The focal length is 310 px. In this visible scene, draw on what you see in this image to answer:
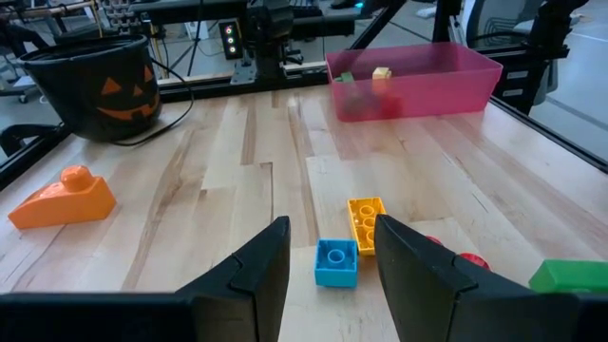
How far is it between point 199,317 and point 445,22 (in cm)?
70.0

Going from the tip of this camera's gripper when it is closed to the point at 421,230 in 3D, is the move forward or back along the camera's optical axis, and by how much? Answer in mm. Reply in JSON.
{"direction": "forward", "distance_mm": 176}

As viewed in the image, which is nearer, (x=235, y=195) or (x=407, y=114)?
(x=235, y=195)

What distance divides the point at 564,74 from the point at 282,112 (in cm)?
330.5

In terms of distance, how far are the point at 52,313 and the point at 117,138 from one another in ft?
1.717

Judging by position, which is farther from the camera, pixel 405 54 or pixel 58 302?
pixel 405 54

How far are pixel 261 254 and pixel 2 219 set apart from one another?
432 mm

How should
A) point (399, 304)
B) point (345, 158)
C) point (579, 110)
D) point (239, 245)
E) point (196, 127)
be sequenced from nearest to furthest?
point (399, 304) < point (239, 245) < point (345, 158) < point (196, 127) < point (579, 110)

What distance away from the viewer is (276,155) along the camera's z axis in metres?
0.419

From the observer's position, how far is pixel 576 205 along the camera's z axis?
29.5 cm

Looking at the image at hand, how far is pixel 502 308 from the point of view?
4.7 cm

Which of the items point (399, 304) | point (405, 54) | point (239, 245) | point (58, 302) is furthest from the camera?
point (405, 54)

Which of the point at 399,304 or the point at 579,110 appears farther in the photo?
the point at 579,110

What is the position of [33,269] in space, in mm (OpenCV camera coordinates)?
(-253, 89, 283)

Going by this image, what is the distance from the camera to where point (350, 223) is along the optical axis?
30.0 centimetres

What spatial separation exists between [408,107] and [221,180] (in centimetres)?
29.6

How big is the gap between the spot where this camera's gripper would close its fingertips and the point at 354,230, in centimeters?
15.7

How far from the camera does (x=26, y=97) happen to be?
3.229m

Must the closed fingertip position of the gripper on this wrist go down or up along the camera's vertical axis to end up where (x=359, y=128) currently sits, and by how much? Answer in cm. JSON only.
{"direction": "up", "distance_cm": 8.7}

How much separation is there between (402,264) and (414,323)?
0.014 m

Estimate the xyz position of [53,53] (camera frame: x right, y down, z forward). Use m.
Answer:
(-0.400, -0.190, 0.481)

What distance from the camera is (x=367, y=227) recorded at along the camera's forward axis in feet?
0.862

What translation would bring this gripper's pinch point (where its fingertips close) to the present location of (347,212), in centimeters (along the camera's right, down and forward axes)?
(3.1, 2.0, 20.5)

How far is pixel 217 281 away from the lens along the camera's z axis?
2.44 inches

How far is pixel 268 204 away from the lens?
335mm

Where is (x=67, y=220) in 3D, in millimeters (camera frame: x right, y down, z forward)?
(-259, 51, 331)

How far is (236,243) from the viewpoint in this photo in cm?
29.0
